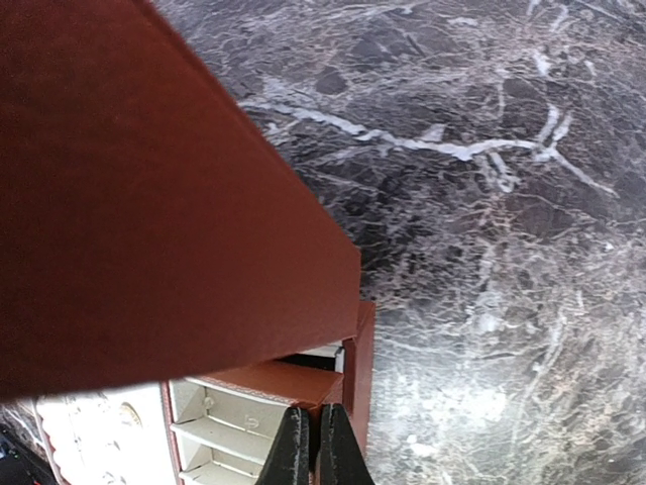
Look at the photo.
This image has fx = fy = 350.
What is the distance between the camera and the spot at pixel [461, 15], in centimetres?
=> Around 14.6 cm.
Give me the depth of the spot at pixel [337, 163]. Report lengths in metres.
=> Its depth is about 0.170 m.
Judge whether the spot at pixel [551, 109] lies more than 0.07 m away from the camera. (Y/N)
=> Y.
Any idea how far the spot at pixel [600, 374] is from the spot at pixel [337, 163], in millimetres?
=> Close to 185 mm.
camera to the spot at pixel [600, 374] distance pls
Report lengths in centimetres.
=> It's 13.4 cm away.
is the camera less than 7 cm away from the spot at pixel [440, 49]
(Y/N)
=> N.
